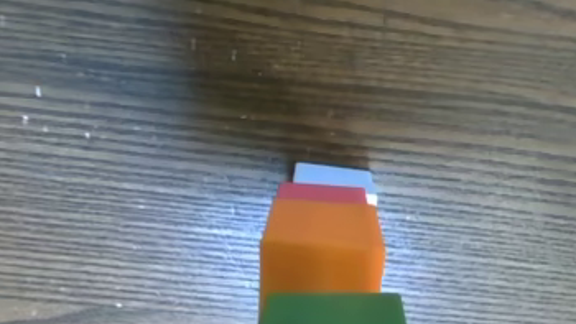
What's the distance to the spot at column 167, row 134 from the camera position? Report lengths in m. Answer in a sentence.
Along the camera's viewing axis, the spot at column 167, row 134 is 0.19 m out.
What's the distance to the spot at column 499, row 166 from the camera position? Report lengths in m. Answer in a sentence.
Along the camera's viewing axis, the spot at column 499, row 166 is 0.18 m out.
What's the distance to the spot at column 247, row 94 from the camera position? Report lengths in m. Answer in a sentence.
Along the camera's viewing axis, the spot at column 247, row 94 is 0.18 m out.
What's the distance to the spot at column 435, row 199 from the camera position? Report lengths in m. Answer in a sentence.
Along the camera's viewing axis, the spot at column 435, row 199 is 0.19 m out.
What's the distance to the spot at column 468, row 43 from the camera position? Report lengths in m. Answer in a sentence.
Along the camera's viewing axis, the spot at column 468, row 43 is 0.17 m out.
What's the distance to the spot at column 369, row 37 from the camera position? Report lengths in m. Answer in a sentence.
Along the camera's viewing axis, the spot at column 369, row 37 is 0.17 m out.
